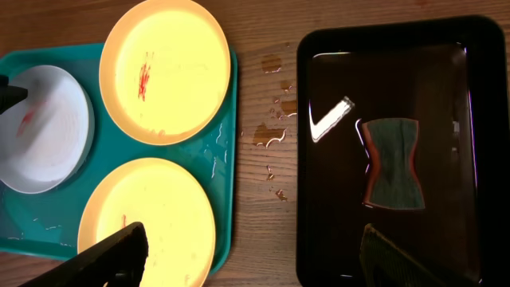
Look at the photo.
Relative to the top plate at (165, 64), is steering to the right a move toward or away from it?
Away from
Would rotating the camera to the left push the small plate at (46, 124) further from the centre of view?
No
